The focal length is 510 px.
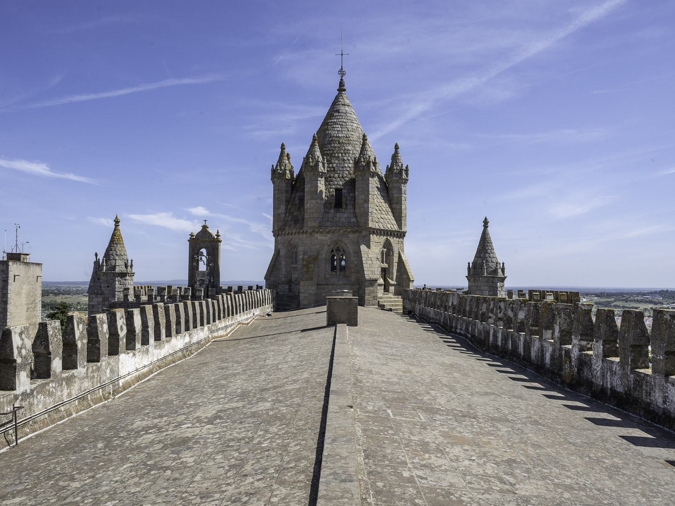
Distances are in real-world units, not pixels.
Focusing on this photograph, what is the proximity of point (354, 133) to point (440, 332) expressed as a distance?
20.1 meters

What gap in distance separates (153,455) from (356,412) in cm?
218

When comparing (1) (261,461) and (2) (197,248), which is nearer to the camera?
(1) (261,461)

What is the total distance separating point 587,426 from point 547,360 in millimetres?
4120

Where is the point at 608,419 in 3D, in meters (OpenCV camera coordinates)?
(3.87, 2.38, 7.41)

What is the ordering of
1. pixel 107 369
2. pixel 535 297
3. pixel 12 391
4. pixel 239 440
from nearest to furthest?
pixel 239 440
pixel 12 391
pixel 107 369
pixel 535 297

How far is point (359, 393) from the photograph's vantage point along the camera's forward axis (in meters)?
6.49

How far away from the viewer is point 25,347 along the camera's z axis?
21.8ft

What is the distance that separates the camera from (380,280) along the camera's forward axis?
1267 inches

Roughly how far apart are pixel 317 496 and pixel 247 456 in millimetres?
1489

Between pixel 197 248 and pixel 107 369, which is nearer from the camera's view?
pixel 107 369

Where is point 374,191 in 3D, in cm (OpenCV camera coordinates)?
(233, -389, 3261)

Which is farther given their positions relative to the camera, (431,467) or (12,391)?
(12,391)

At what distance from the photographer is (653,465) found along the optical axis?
18.2 feet

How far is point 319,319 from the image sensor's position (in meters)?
17.4

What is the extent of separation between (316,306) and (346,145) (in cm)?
1159

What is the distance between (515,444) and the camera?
5.53 metres

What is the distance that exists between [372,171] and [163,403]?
85.3 feet

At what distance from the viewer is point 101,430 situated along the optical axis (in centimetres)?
672

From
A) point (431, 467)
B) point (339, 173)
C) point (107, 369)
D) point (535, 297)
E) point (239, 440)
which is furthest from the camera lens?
point (339, 173)

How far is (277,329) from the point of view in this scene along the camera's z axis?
55.4ft

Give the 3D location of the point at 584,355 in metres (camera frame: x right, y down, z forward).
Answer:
(4.48, 1.86, 9.39)

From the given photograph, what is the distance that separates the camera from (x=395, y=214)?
114 feet
